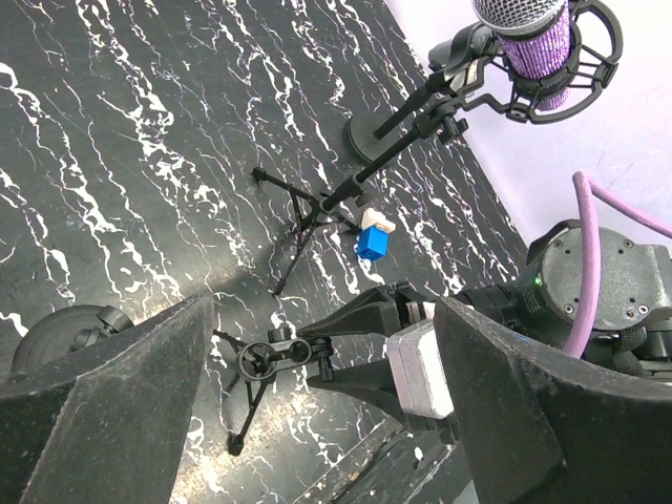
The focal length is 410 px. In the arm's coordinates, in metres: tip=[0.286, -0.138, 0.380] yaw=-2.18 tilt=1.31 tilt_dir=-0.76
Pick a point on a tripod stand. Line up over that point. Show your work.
Tripod stand: at (437, 116)
Where the gripper would land: (159, 386)
Error right in the image ~ 0.144 m
Error up in the image ~ 0.202 m
Image right, in the arm's axes = (cos(yaw), sin(yaw)) = (cos(-2.18), sin(-2.18)) = (-0.572, -0.820)
Image up, in the arm's axes = (-sin(yaw), cos(yaw)) = (0.820, -0.572)
Move = error right * image right + error up * image up = 0.144 * (-0.572, -0.820) + 0.202 * (0.820, -0.572) = (0.083, -0.234) m
Target = tip + move = (0.286, -0.138) + (0.083, -0.234) = (0.369, -0.372) m
Length of the move = sqrt(0.083**2 + (-0.234)**2) = 0.248 m
Already lined up (within 0.02 m)? 0.248 >= 0.02, so no
